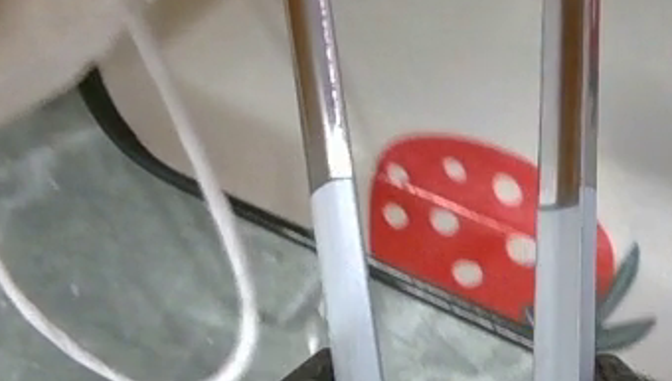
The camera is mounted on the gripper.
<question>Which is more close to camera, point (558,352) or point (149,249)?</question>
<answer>point (558,352)</answer>
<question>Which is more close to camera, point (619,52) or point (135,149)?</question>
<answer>point (619,52)</answer>
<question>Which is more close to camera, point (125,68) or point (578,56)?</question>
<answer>point (578,56)</answer>
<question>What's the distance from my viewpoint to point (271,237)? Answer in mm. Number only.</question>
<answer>258</answer>
